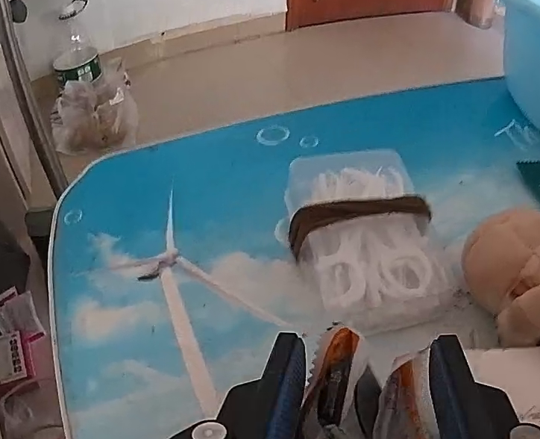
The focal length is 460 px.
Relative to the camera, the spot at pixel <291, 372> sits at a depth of ten centimetres.
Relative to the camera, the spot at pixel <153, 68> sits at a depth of one hundred fifty centimetres.
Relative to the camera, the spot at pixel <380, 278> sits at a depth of seventeen centimetres.
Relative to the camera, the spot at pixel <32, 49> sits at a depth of one hundred twenty-eight centimetres.
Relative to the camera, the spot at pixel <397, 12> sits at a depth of one hundred eighty-five centimetres.
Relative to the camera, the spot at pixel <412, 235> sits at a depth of eighteen centimetres.
